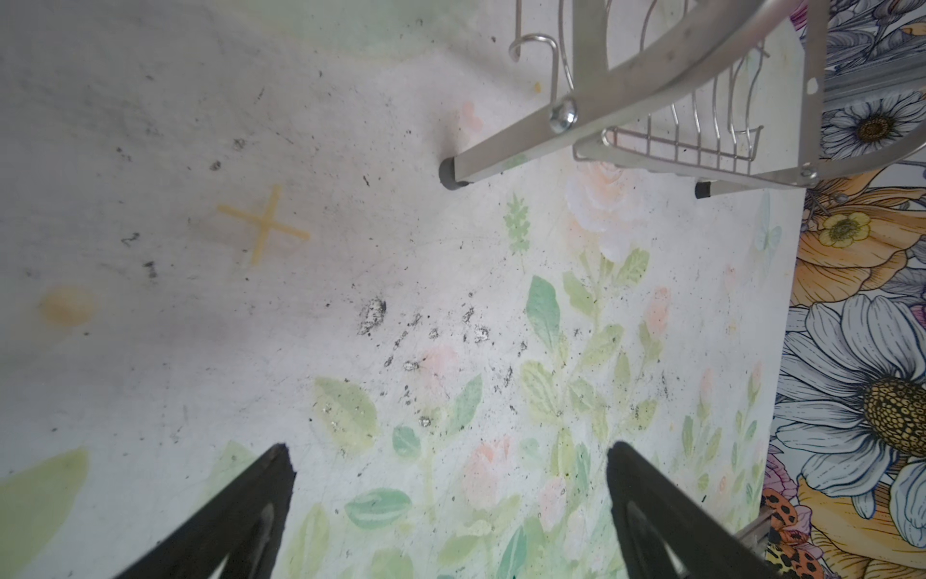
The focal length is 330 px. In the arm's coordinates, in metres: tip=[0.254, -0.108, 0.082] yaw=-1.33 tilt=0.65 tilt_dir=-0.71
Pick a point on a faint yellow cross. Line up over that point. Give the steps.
Faint yellow cross: at (265, 222)
Spot straight below the gripper: (371, 373)
Error right in the picture ~ -0.041 m
Error up in the picture ~ 0.069 m
Picture right, in the arm's axes = (cos(yaw), sin(yaw)) = (cos(-1.33), sin(-1.33)) = (0.238, -0.971)
Picture up, in the arm's axes = (-sin(yaw), cos(yaw)) = (0.971, 0.238)
Move = error right * picture right + error up * picture up = -0.041 * (0.238, -0.971) + 0.069 * (0.971, 0.238) = (0.057, 0.056) m
New position = tip + move = (0.254, -0.108) + (0.057, 0.056) = (0.311, -0.052) m
Distance to move = sqrt(0.057**2 + 0.056**2) = 0.080 m
Already lined up (within 0.02 m)? 0.080 >= 0.02, so no
